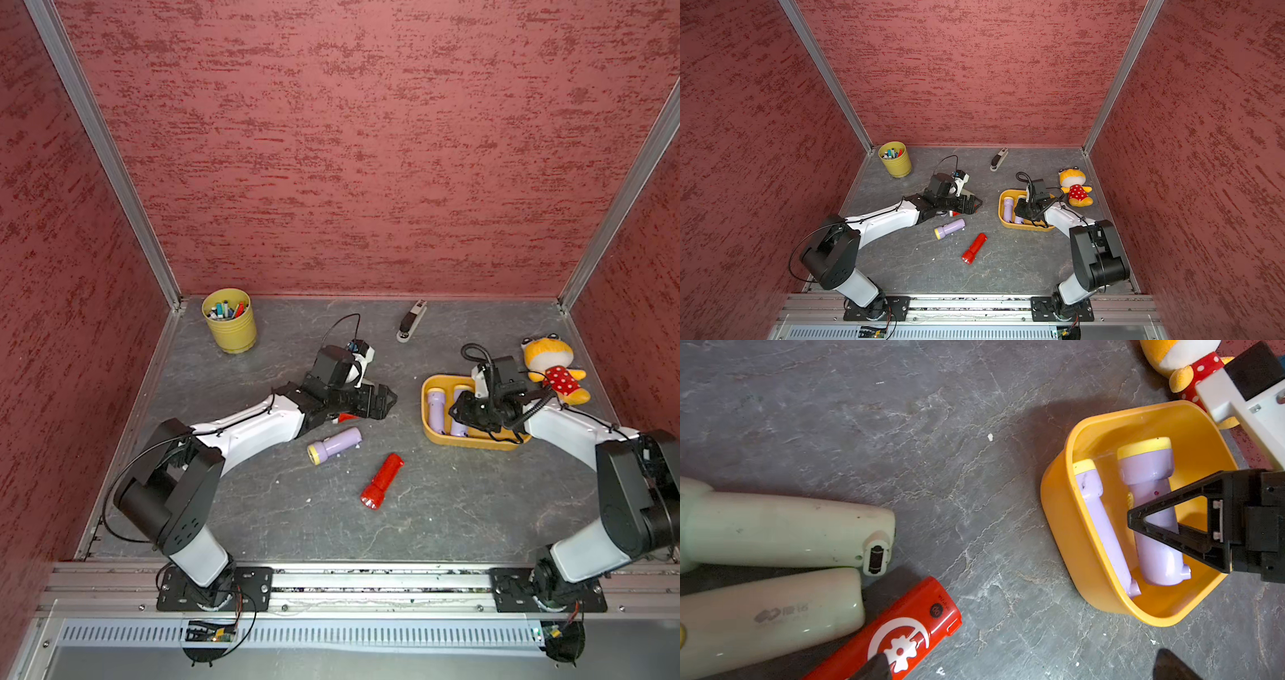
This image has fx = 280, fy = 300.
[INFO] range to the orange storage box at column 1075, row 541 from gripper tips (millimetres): 134
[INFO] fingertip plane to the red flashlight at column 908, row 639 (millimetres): 45
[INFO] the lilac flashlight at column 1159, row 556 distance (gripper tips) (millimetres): 189
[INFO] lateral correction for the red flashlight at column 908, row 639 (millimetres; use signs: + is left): 64
